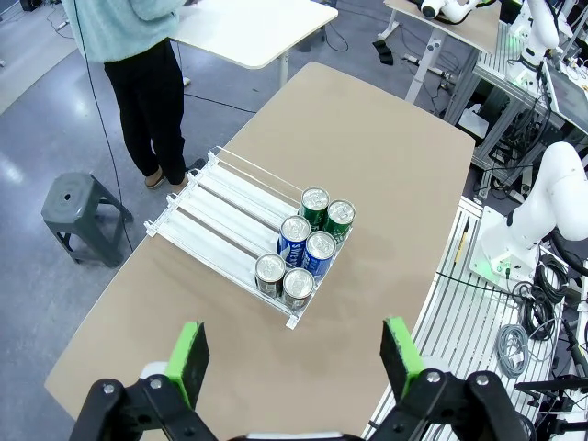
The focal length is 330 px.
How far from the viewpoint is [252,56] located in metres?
1.01

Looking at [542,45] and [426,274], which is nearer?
[426,274]

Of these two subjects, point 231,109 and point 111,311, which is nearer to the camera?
point 111,311

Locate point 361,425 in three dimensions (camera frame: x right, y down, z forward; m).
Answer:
(0.126, 0.386, 0.540)

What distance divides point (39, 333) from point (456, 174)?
2.00m

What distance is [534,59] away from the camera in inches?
48.34

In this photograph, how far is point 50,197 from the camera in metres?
1.22

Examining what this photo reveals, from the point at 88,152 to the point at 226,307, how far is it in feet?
6.09

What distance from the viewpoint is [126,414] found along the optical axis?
8.4cm

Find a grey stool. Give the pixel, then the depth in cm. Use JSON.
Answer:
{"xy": [78, 207], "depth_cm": 121.2}

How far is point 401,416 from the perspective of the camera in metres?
0.09

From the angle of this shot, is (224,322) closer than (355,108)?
Yes

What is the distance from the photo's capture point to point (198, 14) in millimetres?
1143

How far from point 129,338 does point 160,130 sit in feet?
3.18

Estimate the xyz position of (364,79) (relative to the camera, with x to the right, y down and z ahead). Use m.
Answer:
(0.545, -1.129, 2.407)

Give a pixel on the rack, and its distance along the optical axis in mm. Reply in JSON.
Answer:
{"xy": [221, 213], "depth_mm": 718}

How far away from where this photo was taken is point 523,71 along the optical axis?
1298mm

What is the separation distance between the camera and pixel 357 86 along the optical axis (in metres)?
0.96

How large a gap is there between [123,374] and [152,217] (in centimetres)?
129.0
